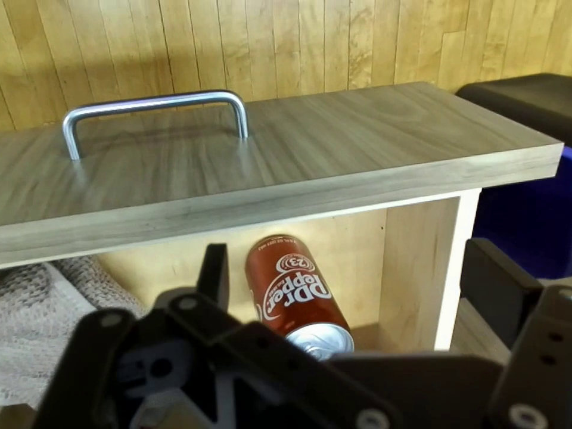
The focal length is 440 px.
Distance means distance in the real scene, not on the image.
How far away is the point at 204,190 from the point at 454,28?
1041 millimetres

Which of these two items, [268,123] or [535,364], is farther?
[268,123]

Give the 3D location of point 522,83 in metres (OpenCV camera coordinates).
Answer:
(0.568, -0.318, 1.089)

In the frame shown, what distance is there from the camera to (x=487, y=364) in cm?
9.6

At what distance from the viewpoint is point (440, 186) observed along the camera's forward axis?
0.793ft

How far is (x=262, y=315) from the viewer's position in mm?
310

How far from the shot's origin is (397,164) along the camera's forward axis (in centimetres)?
23.4

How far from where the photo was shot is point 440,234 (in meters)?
0.288

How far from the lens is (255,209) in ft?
0.724

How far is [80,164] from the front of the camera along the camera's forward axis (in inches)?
9.90

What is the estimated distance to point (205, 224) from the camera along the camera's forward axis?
217mm

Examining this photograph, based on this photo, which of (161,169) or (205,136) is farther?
(205,136)

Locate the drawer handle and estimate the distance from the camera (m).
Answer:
[155,103], 0.264 m

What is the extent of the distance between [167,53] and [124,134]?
75.4cm

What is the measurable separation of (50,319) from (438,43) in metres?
1.063

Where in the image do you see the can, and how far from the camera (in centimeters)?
(295, 291), 29.9 centimeters

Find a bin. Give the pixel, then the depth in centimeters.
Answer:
(531, 209), 79.3 centimeters

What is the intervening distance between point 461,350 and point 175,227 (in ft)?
1.071

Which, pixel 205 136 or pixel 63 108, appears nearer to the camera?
pixel 205 136

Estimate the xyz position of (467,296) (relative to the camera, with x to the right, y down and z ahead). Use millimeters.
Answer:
(65, 30, 162)
